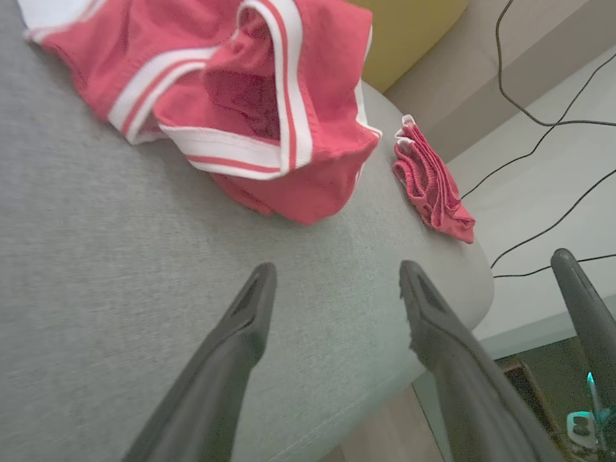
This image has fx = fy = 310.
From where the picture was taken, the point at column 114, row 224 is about 16 centimeters away.
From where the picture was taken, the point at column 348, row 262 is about 27 centimeters away.
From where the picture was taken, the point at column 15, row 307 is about 12 centimeters away.
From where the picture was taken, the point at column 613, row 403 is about 14 centimeters away.
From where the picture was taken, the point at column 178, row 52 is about 18 centimeters away.
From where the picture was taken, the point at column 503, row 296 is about 88 centimeters away.
